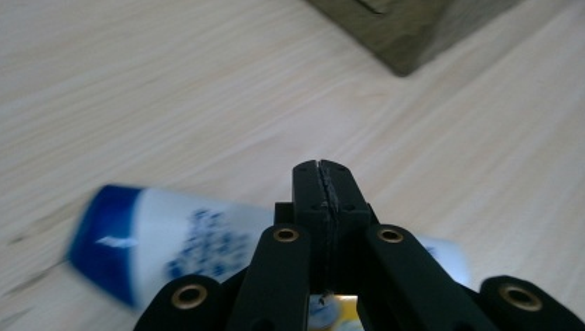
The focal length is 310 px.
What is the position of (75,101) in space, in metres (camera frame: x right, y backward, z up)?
(-0.140, -0.195, 0.041)

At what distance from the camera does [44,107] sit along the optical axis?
7.50 inches

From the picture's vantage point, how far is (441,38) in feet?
0.708

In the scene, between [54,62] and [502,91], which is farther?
[502,91]

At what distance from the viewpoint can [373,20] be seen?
221 millimetres

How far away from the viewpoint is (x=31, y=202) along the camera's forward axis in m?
0.161

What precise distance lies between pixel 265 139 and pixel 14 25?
0.207m

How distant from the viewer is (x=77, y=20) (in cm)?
23.1

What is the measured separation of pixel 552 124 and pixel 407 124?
0.114 meters

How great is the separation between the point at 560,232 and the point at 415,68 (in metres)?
0.141

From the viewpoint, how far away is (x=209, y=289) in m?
0.058

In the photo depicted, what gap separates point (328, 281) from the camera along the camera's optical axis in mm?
78

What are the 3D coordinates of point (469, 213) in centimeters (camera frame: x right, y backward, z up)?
(10.7, -18.3, -2.9)

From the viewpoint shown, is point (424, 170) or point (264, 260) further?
point (424, 170)

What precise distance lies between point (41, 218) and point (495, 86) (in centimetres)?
31.7

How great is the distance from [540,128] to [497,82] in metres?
0.048

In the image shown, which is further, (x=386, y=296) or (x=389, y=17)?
(x=389, y=17)

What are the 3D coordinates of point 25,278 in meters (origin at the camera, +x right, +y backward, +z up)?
(-0.127, -0.144, -0.054)

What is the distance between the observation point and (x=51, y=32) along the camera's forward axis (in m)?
0.222

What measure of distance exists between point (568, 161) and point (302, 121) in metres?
0.187

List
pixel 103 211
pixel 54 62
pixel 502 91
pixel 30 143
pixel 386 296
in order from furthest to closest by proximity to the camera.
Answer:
pixel 502 91
pixel 54 62
pixel 30 143
pixel 103 211
pixel 386 296

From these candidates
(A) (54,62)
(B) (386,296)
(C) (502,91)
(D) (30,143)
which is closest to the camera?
(B) (386,296)

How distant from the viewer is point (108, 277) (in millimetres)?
130
